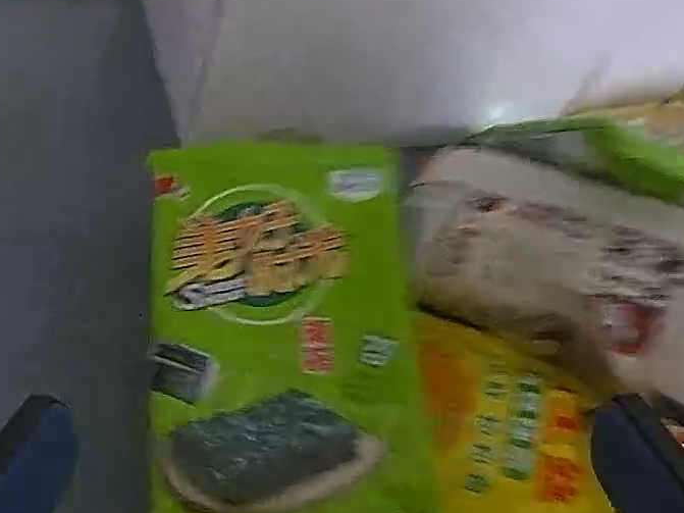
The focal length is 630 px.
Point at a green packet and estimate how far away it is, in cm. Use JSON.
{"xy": [297, 512], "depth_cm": 13.2}
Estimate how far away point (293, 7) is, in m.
0.192
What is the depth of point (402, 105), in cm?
25.0
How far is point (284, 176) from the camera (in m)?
0.181
